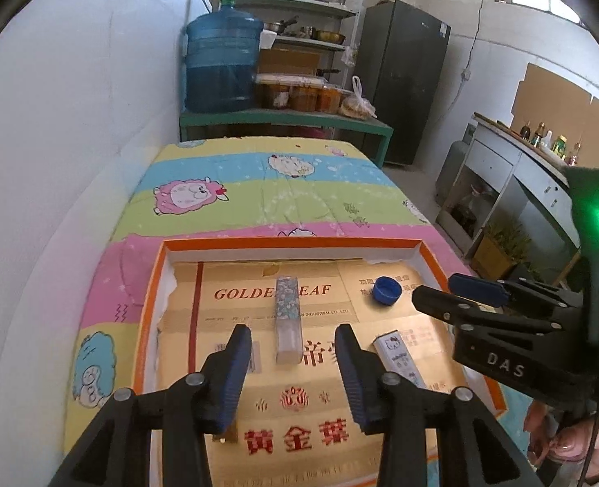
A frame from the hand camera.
measured depth of the blue bottle cap at column 386, row 290: 25 centimetres
nearest pick (the orange-rimmed tray at column 156, row 290, the green bench at column 284, row 121): the orange-rimmed tray
the dark fridge at column 399, row 74 depth beyond the cartoon-sheep bedsheet at column 256, row 192: 111 centimetres
the white cartoon-printed box at column 399, row 358 depth value: 18 centimetres
distance the orange-rimmed tray at column 156, row 290 to the point at column 443, row 76: 249 centimetres
greater camera distance (the tall floral-patterned box at column 288, row 319, the point at column 387, row 84): the point at column 387, row 84
the point at column 136, row 291 distance to camera: 21 centimetres
